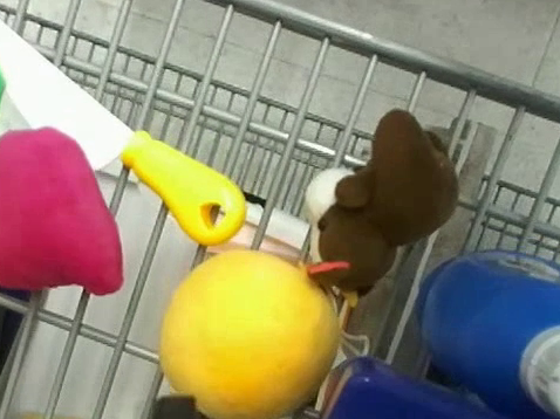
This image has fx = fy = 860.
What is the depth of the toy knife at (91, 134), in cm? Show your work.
Physical span ≈ 11.5 cm
Endpoints: (0, 71), (234, 233)
Apparent span = √((234 − 0)² + (233 − 71)²) = 285 px
Distance = focal length × physical span / apparent span = 860 × 11.5 / 285 = 34.7 cm
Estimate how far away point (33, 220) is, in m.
0.315
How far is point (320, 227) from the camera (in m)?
0.321
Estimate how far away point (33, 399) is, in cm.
39.9
